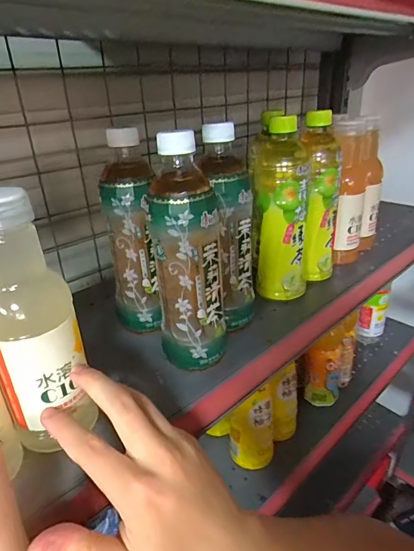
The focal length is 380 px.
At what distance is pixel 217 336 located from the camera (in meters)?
0.36

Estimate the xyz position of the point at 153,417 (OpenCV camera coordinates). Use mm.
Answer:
(-38, 101, 269)

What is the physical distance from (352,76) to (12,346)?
854mm

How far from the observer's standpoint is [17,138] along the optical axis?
502 mm

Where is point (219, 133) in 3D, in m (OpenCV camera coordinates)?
(0.012, -0.134, 0.353)

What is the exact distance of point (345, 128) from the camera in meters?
0.50

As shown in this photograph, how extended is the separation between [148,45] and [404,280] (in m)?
1.06

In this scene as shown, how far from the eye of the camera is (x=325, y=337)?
0.62m

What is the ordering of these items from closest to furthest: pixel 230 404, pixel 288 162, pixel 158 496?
pixel 158 496 → pixel 230 404 → pixel 288 162

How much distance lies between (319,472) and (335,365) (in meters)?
0.70

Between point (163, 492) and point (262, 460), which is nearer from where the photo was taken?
point (163, 492)

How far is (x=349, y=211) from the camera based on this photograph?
53.0cm

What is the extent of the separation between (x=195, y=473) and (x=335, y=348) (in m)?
0.44

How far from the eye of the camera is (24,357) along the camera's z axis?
26.1 cm

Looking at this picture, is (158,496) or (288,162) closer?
(158,496)

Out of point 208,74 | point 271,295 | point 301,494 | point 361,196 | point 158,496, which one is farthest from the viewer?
point 301,494

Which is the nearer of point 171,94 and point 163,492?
point 163,492

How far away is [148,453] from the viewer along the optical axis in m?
0.24

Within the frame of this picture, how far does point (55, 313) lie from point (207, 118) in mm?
458

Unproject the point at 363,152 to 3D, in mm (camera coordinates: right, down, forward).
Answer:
(236, -184, 565)

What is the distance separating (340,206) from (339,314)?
153mm

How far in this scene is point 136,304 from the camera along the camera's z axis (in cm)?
41.3

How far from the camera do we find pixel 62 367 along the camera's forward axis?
0.27m
